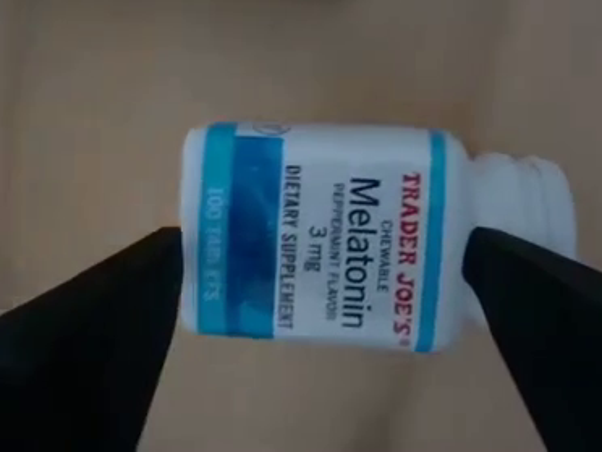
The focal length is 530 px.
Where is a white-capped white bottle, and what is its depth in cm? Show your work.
Pixel: (334, 211)
Endpoints: (181, 228), (575, 247)
Apparent size = √((575 - 181)² + (247 - 228)²) = 394 px
True size ≈ 8.2 cm
Depth = focal length × true size / apparent size = 530 × 8.2 / 394 = 11.0 cm
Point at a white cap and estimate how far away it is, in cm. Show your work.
Pixel: (520, 190)
Endpoints: (474, 208), (573, 204)
Apparent size = √((573 - 474)² + (208 - 204)²) = 99 px
True size ≈ 2.2 cm
Depth = focal length × true size / apparent size = 530 × 2.2 / 99 = 11.8 cm
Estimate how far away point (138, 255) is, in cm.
9.0
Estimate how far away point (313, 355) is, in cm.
15.4
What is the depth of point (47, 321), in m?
0.066
